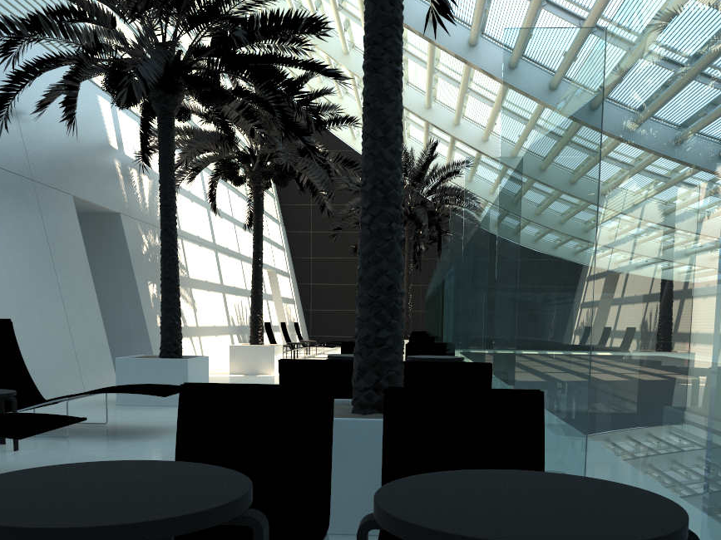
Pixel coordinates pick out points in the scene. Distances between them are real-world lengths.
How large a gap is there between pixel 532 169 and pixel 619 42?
0.67 metres

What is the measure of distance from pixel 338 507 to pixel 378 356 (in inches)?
36.8

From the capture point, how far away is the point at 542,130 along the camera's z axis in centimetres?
387

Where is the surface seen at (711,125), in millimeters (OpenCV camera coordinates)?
(1108, -446, 2399)

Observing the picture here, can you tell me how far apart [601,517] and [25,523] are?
114 centimetres

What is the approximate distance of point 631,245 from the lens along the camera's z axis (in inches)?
125

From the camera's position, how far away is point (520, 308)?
3.81 metres

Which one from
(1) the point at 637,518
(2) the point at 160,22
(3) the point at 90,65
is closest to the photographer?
(1) the point at 637,518

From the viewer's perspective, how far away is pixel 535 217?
3.84 meters

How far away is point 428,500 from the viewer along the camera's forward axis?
1.54 metres

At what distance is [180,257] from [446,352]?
930cm

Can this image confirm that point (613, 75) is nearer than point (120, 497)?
No

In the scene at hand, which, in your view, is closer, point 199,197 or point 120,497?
point 120,497

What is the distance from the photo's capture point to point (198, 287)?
18.5 m

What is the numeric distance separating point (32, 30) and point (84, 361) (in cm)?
461

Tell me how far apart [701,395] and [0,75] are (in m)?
11.4

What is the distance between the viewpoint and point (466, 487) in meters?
1.68

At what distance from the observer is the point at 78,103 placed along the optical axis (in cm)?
1389

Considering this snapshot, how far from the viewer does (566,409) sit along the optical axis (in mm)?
3751

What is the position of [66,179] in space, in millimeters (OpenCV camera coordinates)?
(-4839, -1445, 12486)

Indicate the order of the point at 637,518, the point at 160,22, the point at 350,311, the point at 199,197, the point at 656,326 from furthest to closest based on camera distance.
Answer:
the point at 350,311 → the point at 199,197 → the point at 160,22 → the point at 656,326 → the point at 637,518

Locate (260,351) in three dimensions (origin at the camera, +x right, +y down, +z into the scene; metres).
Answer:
(-2.17, 1.77, 15.75)
